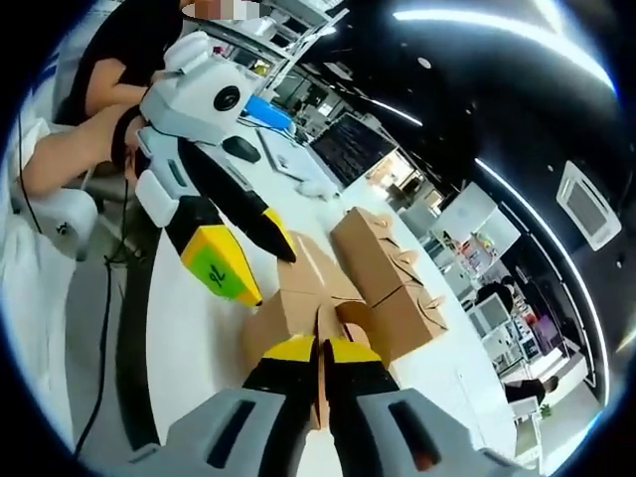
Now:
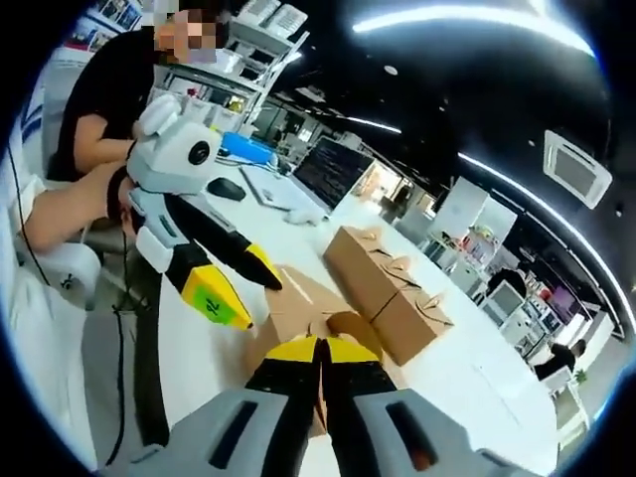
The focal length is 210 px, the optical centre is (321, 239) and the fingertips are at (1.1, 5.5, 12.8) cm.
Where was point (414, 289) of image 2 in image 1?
[417, 286]
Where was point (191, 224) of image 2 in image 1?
[204, 175]
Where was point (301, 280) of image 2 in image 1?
[317, 257]
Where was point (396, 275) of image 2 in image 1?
[402, 268]
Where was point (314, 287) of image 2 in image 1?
[329, 267]
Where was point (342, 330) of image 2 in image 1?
[351, 319]
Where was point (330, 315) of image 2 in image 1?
[340, 301]
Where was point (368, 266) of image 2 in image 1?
[376, 254]
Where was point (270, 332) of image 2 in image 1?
[276, 310]
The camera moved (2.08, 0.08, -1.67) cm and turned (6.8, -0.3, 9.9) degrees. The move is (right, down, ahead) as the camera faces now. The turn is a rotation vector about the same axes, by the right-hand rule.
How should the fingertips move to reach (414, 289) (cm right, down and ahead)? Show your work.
In image 1: (417, 286)
Lens distortion: too large to triangulate
Depth by eye ~ 32.9 cm
Right of the camera ~ 16.1 cm
Down from the camera ~ 8.7 cm
From the fingertips = (right, down, depth) - fingertips = (16.1, 8.7, 32.9) - (1.1, 5.5, 12.8) = (15.0, 3.2, 20.1) cm
Would closing now pinch that exact spot? no
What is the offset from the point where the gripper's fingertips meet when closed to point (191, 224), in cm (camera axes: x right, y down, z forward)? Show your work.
In image 1: (204, 175)
Lens distortion: too large to triangulate
Depth by eye ~ 16.7 cm
Right of the camera ~ -12.0 cm
Down from the camera ~ -1.4 cm
From the fingertips = (right, down, depth) - fingertips = (-12.0, -1.4, 16.7) - (1.1, 5.5, 12.8) = (-13.1, -6.9, 3.9) cm
Would closing now pinch that exact spot? no
